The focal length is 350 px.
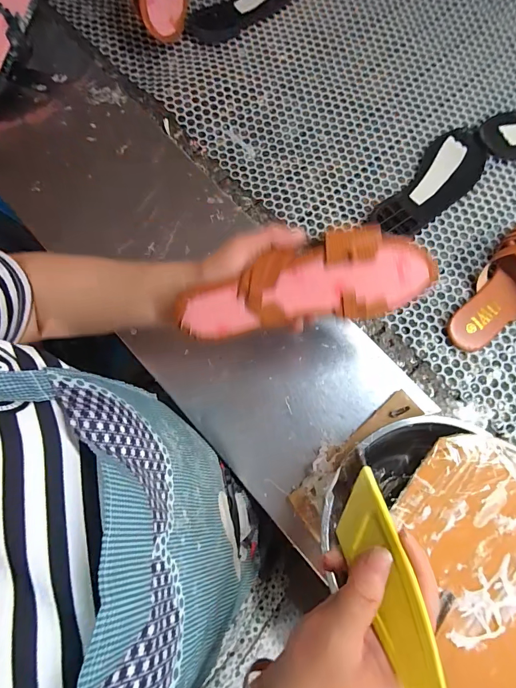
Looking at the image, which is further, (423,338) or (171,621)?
(423,338)

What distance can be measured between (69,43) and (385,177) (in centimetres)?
59.6

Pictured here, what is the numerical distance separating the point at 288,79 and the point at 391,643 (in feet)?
2.441

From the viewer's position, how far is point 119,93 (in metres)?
0.579

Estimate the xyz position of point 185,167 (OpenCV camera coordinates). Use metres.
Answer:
(-0.103, -0.265, 0.536)

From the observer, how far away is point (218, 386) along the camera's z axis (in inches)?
18.31

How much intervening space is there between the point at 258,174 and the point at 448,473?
47.8 cm

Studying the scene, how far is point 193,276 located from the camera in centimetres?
32.7

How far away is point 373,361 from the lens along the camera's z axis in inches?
17.62

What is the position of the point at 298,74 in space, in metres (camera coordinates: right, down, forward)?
(0.075, -0.476, 0.600)

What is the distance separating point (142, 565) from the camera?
0.741 ft

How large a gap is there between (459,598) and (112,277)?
0.448m

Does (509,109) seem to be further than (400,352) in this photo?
Yes

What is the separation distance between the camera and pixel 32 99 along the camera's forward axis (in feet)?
1.992

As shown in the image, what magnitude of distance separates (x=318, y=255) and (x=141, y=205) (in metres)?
0.356

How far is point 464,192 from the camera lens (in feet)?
1.656

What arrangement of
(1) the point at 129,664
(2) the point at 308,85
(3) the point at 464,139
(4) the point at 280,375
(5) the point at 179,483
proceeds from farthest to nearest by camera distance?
(2) the point at 308,85, (3) the point at 464,139, (4) the point at 280,375, (5) the point at 179,483, (1) the point at 129,664

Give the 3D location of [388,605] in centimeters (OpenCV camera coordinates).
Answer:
(8.1, 15.9, 21.5)

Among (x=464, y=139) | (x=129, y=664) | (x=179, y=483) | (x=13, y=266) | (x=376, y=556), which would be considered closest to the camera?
(x=129, y=664)

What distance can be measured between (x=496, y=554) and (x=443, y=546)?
5.1 cm

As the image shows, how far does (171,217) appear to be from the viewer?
0.523 meters

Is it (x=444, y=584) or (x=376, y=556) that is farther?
(x=444, y=584)

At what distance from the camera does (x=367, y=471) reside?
25.4 cm
